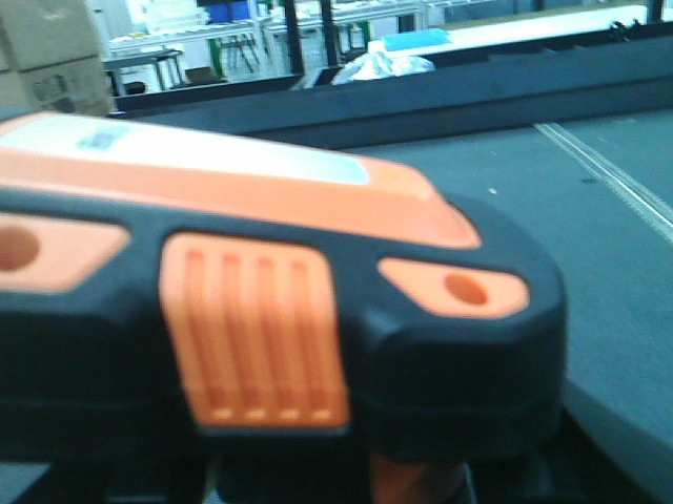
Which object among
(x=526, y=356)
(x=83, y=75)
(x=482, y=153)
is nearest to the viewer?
(x=526, y=356)

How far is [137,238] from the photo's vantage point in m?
0.064

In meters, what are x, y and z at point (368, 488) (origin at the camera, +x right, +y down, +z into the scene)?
(0.006, 0.039, 0.082)

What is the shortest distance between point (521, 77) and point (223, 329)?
27.27 inches

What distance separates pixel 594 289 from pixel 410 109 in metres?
0.416

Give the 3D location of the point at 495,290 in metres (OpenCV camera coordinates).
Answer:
(0.021, 0.007, 0.066)

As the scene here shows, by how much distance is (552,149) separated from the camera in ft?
1.967

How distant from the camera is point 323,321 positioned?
0.203 feet

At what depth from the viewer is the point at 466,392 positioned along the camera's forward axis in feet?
0.203

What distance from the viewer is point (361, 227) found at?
0.072m

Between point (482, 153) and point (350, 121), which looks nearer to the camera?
point (482, 153)

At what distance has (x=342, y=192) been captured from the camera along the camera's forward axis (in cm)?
7.8

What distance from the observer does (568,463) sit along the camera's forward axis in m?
0.077

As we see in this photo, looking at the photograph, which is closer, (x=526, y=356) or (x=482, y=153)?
(x=526, y=356)

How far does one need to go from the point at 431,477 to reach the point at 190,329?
50mm

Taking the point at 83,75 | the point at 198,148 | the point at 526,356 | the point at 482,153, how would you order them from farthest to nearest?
1. the point at 83,75
2. the point at 482,153
3. the point at 198,148
4. the point at 526,356

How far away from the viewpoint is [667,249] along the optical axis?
37.7cm

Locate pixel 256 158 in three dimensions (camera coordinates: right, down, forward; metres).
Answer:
(-0.013, -0.013, 0.085)

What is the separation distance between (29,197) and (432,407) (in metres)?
0.055

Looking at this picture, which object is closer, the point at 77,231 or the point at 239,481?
the point at 77,231

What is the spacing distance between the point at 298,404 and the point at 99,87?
42.43 inches

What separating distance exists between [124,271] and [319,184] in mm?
31

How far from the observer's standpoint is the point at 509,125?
69.8cm
